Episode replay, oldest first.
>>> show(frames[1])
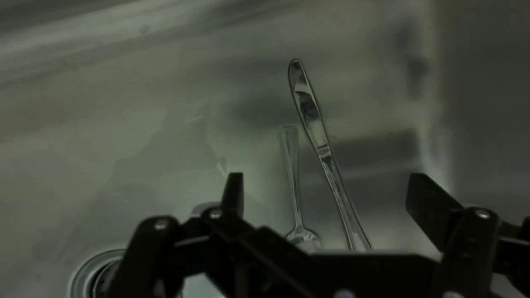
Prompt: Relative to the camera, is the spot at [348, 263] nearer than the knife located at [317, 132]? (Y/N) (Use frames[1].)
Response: Y

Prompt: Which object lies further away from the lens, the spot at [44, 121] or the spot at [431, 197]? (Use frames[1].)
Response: The spot at [44, 121]

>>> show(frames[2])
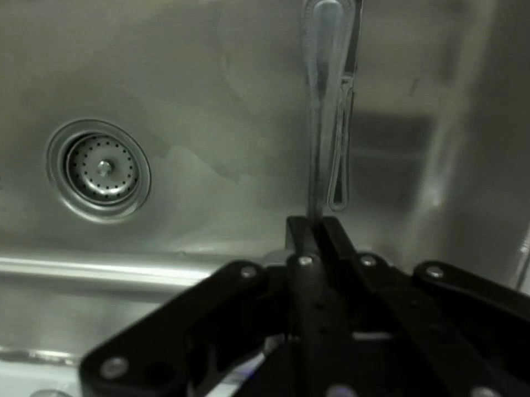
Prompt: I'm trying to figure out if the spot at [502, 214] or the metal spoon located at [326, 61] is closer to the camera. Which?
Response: The metal spoon located at [326, 61]

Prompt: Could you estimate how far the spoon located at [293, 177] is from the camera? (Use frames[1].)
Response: About 301 mm

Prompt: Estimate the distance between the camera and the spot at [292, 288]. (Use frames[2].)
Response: About 107 mm

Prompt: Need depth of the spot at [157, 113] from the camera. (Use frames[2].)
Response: About 386 mm

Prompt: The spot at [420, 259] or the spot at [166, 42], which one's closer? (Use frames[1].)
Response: The spot at [420, 259]

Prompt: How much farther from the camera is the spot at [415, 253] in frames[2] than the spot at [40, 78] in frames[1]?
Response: 164 mm

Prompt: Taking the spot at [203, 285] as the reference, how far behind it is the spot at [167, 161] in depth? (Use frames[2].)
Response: About 295 mm

